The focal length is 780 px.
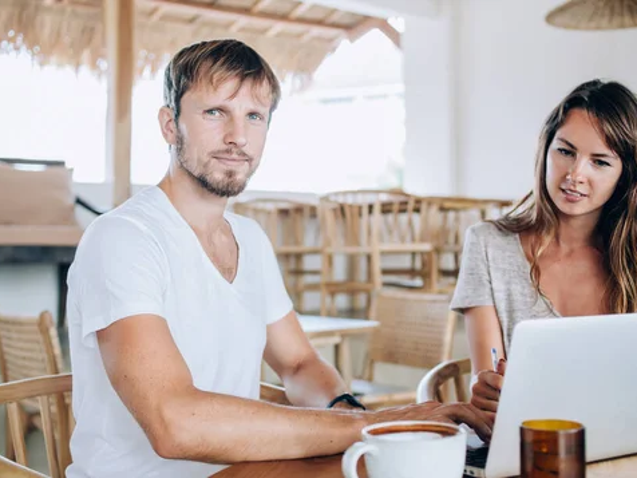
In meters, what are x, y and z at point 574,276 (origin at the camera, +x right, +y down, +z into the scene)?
(0.54, 0.08, 1.66)

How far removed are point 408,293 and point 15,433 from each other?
6.38 ft

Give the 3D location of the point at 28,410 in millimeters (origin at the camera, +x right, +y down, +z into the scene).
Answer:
(-1077, 637, 2923)

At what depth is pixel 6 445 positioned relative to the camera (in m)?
2.88

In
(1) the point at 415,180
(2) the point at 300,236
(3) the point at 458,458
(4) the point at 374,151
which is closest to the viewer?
(3) the point at 458,458

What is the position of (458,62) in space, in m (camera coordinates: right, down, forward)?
(1.29, -1.63, 7.23)

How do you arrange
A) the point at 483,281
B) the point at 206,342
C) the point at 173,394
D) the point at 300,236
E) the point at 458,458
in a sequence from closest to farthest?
the point at 458,458 → the point at 173,394 → the point at 206,342 → the point at 483,281 → the point at 300,236

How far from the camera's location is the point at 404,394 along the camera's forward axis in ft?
9.75

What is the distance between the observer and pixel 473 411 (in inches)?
39.8

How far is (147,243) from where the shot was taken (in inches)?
45.0

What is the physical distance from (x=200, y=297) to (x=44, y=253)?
12.0ft

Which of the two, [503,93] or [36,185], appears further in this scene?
[503,93]

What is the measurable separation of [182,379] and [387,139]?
1042cm

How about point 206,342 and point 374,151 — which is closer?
point 206,342

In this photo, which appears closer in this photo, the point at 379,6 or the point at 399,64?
the point at 379,6

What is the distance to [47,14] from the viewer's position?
20.6 ft

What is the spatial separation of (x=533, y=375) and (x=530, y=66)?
6230 mm

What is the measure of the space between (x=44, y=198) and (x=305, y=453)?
4.38 meters

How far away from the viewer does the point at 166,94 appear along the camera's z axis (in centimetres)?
138

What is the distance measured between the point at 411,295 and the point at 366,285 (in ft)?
7.80

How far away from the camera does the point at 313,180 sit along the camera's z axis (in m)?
11.0

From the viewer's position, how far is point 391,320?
117 inches

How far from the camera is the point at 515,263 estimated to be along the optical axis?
1668 mm
